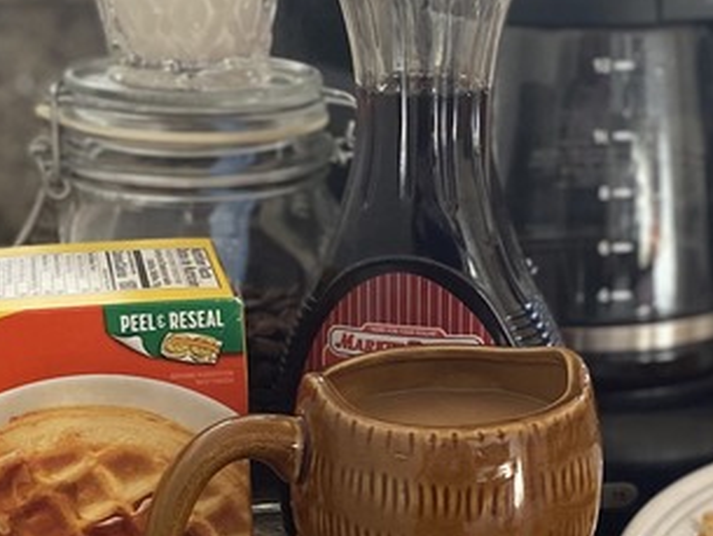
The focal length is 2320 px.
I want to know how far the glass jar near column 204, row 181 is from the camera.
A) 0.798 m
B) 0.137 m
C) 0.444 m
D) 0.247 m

A

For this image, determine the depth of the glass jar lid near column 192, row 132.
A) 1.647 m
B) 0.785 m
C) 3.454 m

B

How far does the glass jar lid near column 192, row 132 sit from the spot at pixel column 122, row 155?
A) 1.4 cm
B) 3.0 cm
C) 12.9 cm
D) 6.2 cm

B

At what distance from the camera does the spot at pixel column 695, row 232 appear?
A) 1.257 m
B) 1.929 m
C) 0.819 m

C

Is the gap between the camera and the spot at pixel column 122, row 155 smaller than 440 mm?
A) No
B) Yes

A

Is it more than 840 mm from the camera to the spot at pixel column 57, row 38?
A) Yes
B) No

A

